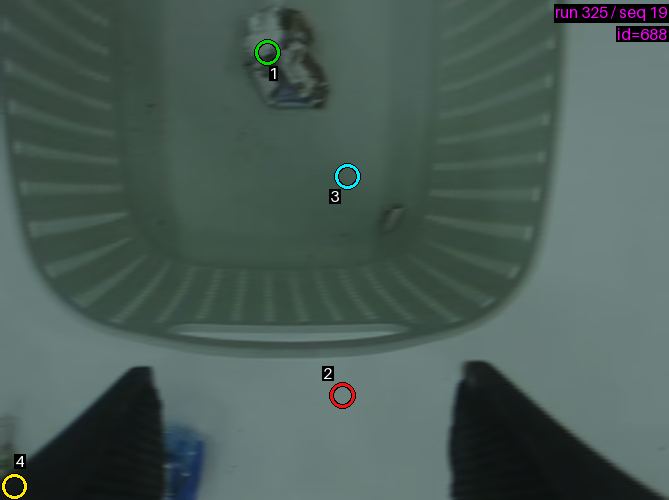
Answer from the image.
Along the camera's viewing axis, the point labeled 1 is twenty-five centimetres out.
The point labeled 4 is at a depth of eight centimetres.
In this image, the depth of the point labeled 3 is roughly twenty-eight centimetres.
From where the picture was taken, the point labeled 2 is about twenty-eight centimetres away.
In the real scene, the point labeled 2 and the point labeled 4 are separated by twenty-one centimetres, point to point.
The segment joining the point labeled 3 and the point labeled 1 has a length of six centimetres.
